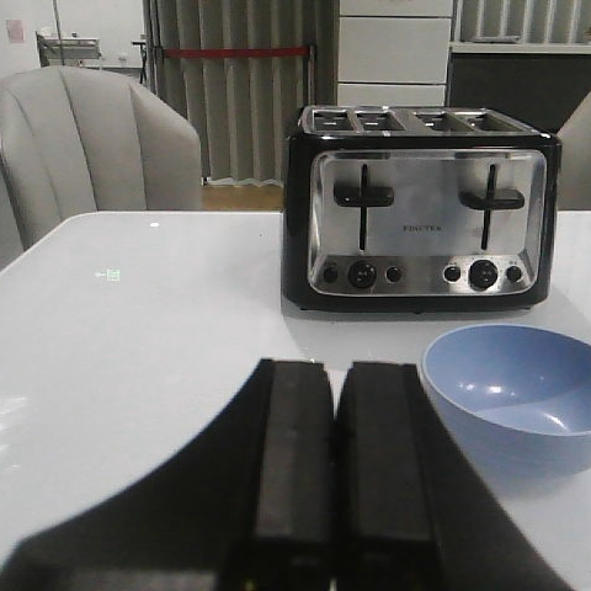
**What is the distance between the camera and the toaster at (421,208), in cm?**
55.2 cm

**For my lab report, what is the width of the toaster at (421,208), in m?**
0.249 m

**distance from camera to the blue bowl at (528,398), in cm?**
44.2 cm

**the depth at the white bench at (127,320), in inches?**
22.6 in

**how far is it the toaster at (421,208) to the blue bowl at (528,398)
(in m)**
0.196 m

